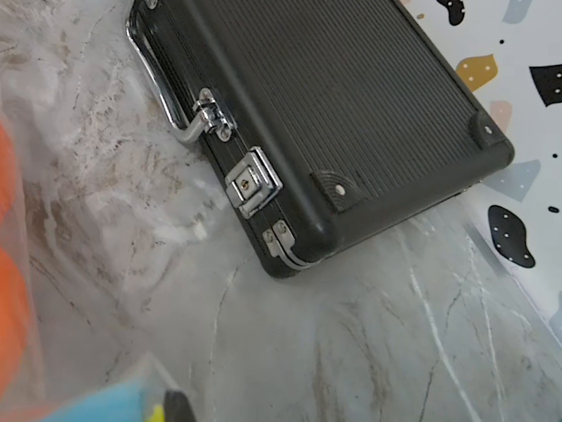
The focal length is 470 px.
Estimate, in the real 3D scene, the distance from the surface at (70, 109) to the surface at (295, 99). Use cm.
14.1cm
Give me the depth of the surface at (195, 250). Use cm.
28.8cm
I'm wondering how far the surface at (129, 360) is from the surface at (195, 250). Use cm.
7.2cm
Estimate the true distance between the surface at (211, 14) and the surface at (211, 418). Use cm.
21.6cm
what is distance of the surface at (70, 109) to the camera
Use cm.
27.7cm
